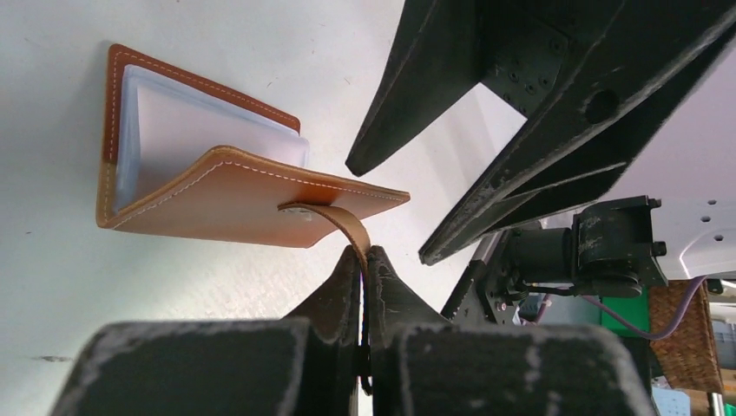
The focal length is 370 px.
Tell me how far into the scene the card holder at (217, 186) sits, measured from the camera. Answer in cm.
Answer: Its depth is about 11 centimeters.
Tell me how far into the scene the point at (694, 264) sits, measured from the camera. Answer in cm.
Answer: Its depth is about 32 centimeters.
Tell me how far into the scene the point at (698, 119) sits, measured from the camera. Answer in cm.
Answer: Its depth is about 54 centimeters.
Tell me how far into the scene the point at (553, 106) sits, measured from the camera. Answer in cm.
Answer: Its depth is about 11 centimeters.
